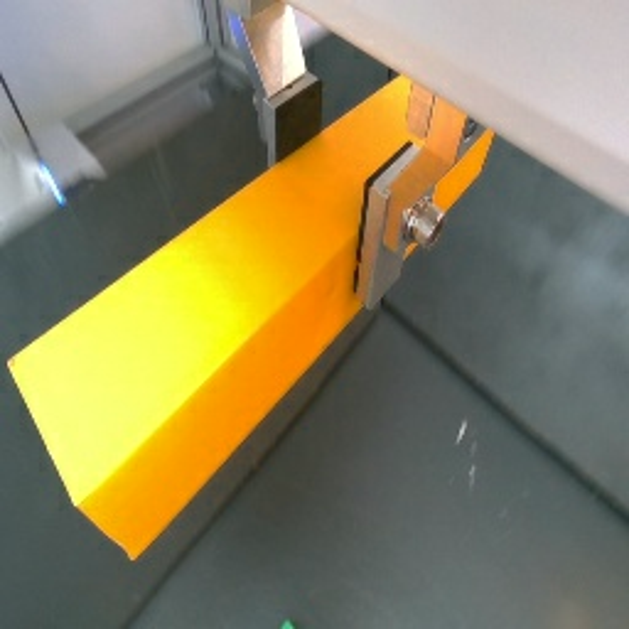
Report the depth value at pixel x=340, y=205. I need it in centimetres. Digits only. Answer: 13.8
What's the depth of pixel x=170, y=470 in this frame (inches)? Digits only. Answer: 4.2
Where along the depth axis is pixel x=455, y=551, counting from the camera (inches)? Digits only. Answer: 11.8
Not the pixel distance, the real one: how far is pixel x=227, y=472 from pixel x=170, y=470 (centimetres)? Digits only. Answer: 21.4
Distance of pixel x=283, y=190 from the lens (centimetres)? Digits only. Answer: 14.1
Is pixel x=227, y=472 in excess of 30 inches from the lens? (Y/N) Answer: N
